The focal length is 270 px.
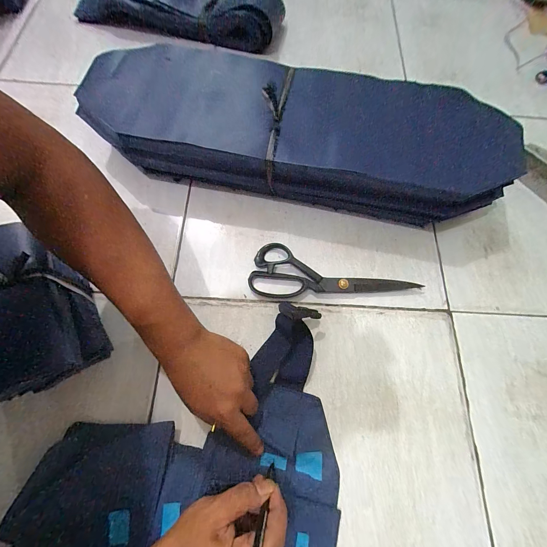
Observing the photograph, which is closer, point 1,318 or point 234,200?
point 1,318

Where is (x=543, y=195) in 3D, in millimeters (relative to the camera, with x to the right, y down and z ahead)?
(464, -134, 462)

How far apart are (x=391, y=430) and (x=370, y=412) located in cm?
3.1

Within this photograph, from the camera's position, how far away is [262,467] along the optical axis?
0.312m

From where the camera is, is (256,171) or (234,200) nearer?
(256,171)

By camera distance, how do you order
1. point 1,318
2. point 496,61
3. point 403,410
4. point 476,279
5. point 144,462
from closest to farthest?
point 1,318 < point 144,462 < point 403,410 < point 476,279 < point 496,61

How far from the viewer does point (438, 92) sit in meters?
0.381

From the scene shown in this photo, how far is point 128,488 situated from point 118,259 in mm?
253

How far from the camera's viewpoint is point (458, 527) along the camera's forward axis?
0.304m

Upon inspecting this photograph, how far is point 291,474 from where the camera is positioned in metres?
0.310

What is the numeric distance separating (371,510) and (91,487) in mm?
310

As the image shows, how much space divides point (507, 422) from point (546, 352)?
4.71 inches

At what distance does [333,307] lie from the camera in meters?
0.383

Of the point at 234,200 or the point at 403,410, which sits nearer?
the point at 403,410

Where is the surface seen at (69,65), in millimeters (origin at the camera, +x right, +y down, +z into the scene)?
(-401, -409, 528)

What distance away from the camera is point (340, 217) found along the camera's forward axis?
433 millimetres

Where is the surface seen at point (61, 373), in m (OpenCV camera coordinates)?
(-0.236, 0.112, 0.300)

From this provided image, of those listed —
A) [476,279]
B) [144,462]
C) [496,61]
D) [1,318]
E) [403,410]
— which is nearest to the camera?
[1,318]

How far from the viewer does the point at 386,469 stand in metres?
0.319

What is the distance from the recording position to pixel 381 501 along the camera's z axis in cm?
30.9

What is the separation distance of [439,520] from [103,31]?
3.115ft

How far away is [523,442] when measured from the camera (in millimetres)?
336

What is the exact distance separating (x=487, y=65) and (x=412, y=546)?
86.1cm
